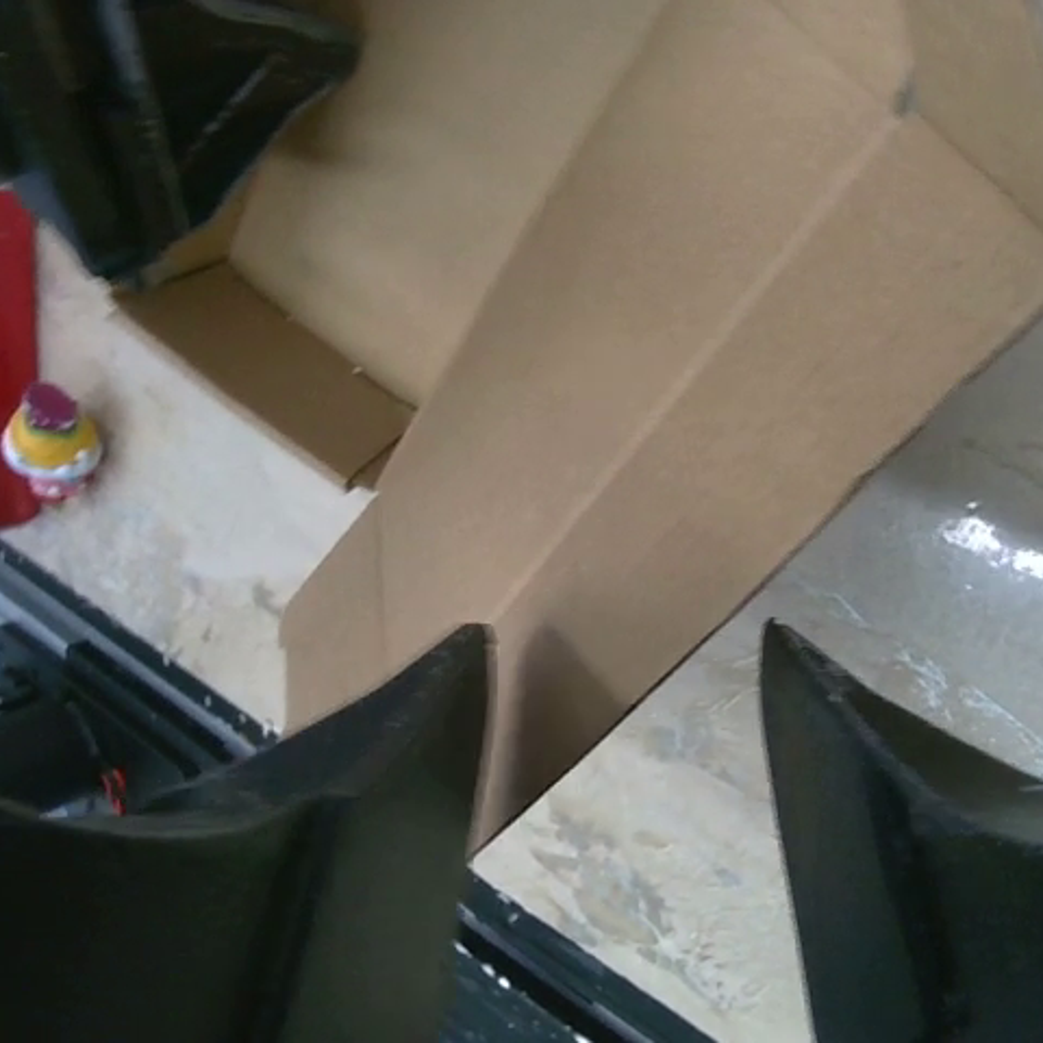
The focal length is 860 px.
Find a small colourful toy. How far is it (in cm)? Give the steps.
Position in the image: (51, 444)
Edge pixels: (18, 410), (87, 479)
Size in pixels = sqrt((87 - 18)^2 + (479 - 410)^2) = 98 px
Physical size: about 4.5 cm
Distance from the camera = focal length * physical size / size in pixels = 860 * 4.5 / 98 = 39.5 cm
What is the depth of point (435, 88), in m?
0.25
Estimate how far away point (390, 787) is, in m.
0.08
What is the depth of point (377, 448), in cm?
27.6
